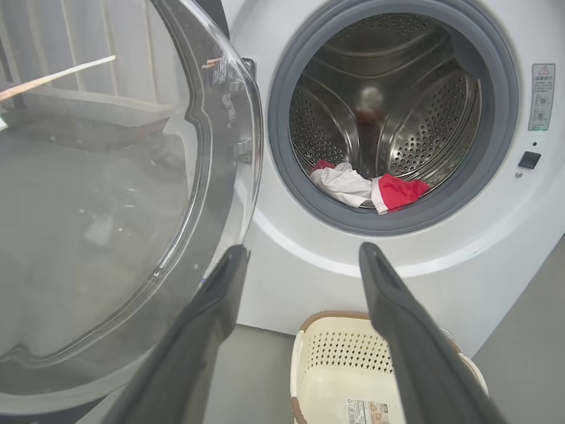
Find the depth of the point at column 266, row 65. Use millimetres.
~420 millimetres
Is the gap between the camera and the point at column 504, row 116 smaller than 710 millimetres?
yep
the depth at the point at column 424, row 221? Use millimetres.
~464 millimetres
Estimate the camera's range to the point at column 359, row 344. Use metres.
~0.581 metres
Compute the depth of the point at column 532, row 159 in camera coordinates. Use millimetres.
~375 millimetres
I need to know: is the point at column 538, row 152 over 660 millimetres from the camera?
nope
